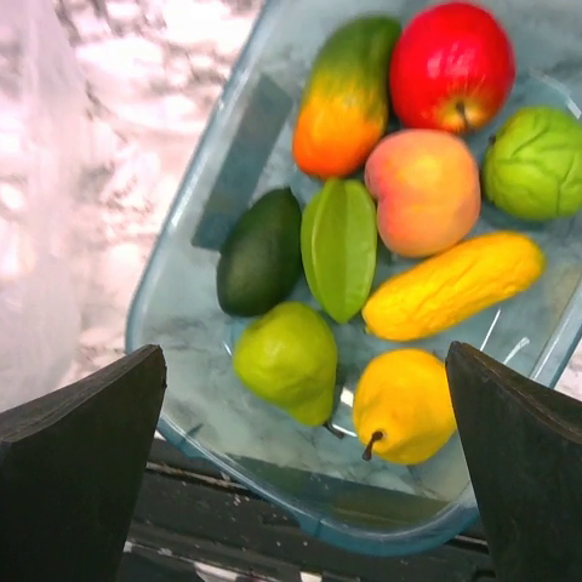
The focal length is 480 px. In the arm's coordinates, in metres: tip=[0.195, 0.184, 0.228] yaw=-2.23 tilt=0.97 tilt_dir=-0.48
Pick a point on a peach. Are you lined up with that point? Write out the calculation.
Peach: at (422, 182)
Going straight down, the gripper lands at: (384, 341)
Gap right in the picture ≈ 0.031 m
Gap up in the picture ≈ 0.094 m
Picture right, in the arm's axes = (cos(yaw), sin(yaw)) = (cos(-2.23), sin(-2.23)) = (-0.612, -0.790)
Picture up, in the arm's axes = (-sin(yaw), cos(yaw)) = (0.790, -0.612)
Move = gap right · picture right + gap up · picture up = 0.031 · (-0.612, -0.790) + 0.094 · (0.790, -0.612) = (0.055, -0.082) m
Goal = tip + move = (0.195, 0.184) + (0.055, -0.082) = (0.250, 0.102) m
Length of the move = √(0.055² + (-0.082)²) = 0.099 m
Lined up (within 0.02 m)? 0.099 ≥ 0.02, so no
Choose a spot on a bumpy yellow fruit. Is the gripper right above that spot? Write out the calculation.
Bumpy yellow fruit: at (489, 267)
Going straight down, the gripper lands at: (384, 341)
Gap right in the picture ≈ 0.069 m
Gap up in the picture ≈ 0.046 m
Picture right, in the arm's axes = (cos(yaw), sin(yaw)) = (cos(-2.23), sin(-2.23)) = (-0.612, -0.790)
Picture up, in the arm's axes = (-sin(yaw), cos(yaw)) = (0.790, -0.612)
Move = gap right · picture right + gap up · picture up = 0.069 · (-0.612, -0.790) + 0.046 · (0.790, -0.612) = (-0.006, -0.083) m
Goal = tip + move = (0.195, 0.184) + (-0.006, -0.083) = (0.189, 0.101) m
Length of the move = √((-0.006)² + (-0.083)²) = 0.083 m
Lined up (within 0.02 m)? 0.083 ≥ 0.02, so no
